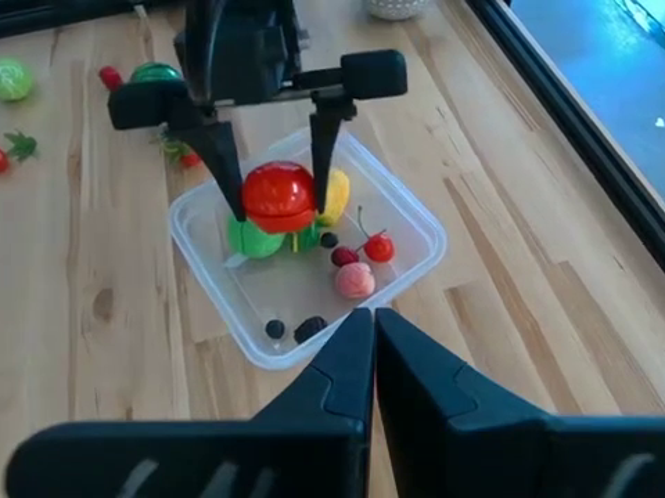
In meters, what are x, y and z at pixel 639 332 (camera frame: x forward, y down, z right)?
(0.361, 0.067, 0.246)

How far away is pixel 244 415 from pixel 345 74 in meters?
0.255

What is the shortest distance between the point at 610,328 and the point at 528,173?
0.530 ft

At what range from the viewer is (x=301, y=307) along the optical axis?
0.383 metres

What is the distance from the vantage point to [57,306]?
1.288ft

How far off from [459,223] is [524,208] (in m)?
0.064

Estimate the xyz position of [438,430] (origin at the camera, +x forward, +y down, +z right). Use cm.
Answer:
(6.2, 2.5, 1.4)

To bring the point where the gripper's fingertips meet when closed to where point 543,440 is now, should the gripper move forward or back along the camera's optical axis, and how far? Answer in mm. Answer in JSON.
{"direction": "back", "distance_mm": 72}

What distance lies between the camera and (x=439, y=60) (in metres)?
0.524

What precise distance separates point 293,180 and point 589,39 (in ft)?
6.053

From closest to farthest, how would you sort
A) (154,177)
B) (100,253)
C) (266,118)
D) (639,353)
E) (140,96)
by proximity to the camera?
(140,96)
(639,353)
(100,253)
(154,177)
(266,118)

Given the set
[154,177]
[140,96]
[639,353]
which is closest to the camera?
[140,96]

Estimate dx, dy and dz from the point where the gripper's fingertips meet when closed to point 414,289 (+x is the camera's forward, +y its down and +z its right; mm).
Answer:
(279, 16, 60)

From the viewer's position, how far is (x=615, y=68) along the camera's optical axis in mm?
1612

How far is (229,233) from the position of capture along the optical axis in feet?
1.298

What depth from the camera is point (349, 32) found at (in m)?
0.554

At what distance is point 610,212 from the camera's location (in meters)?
0.416

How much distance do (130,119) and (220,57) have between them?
0.106 m

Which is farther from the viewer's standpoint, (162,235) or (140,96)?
(162,235)

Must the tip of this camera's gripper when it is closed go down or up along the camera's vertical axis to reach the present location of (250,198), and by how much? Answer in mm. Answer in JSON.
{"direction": "up", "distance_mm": 54}

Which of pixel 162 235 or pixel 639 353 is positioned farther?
pixel 162 235

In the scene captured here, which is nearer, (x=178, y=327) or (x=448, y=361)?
(x=448, y=361)

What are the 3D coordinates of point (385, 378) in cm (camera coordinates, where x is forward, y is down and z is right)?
(8.9, 2.5, 1.0)

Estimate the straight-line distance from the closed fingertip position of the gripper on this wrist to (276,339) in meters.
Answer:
0.273

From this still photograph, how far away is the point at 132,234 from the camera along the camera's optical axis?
1.397ft

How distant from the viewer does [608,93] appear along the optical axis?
155.4cm

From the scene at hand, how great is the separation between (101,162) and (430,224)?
341 millimetres
